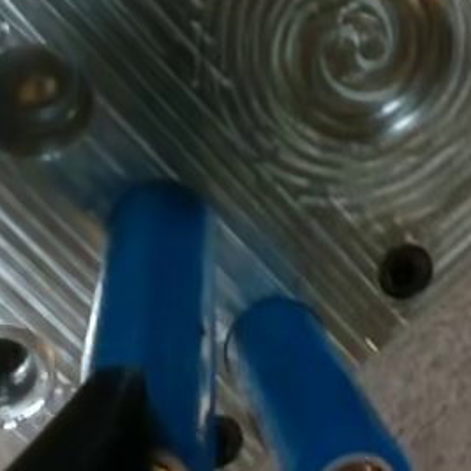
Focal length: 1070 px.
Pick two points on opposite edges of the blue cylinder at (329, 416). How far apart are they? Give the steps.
Real size ≈ 1.6 cm
Opposite edges: (269, 440), (367, 401)
Size in the image = √((367 - 269)² + (440 - 401)²) = 105 px
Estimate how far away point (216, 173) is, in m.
0.179
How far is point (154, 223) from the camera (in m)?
0.167
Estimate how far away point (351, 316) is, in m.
0.193
